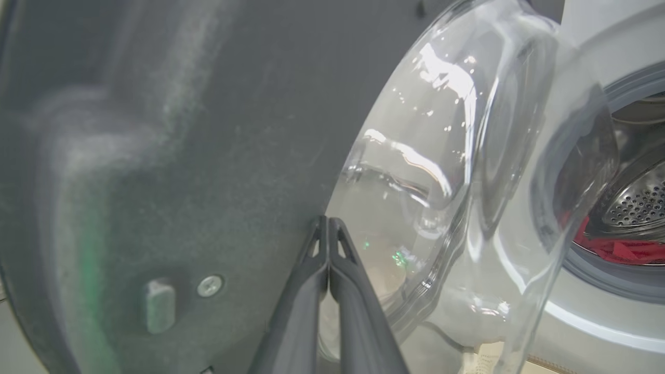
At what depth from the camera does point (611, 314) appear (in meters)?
0.361

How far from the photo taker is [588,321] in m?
0.382

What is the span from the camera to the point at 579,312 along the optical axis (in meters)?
0.387

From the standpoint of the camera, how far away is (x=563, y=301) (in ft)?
1.304

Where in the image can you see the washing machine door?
(156, 156)

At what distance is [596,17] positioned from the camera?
269 millimetres

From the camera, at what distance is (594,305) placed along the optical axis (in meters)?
0.372
